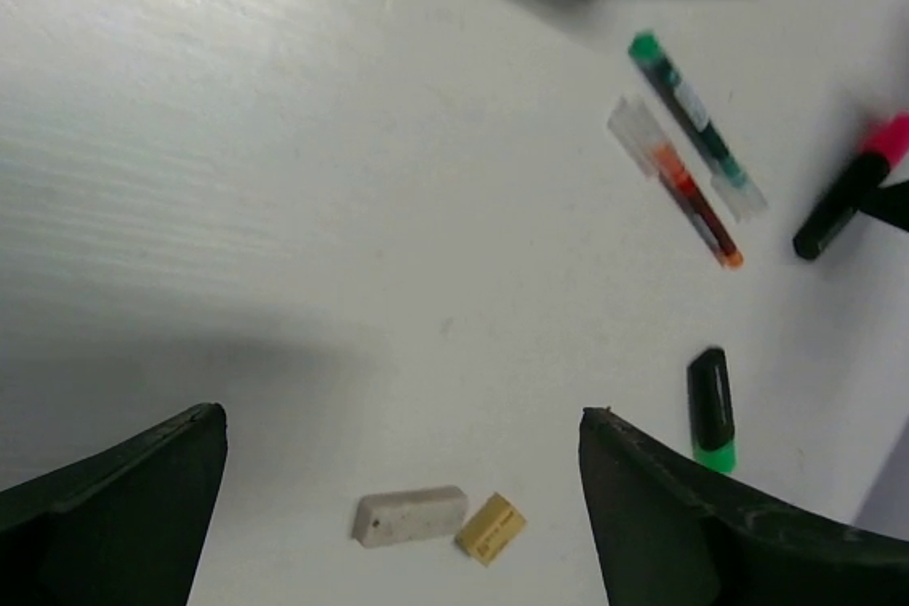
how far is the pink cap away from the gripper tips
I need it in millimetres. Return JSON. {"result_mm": 412}
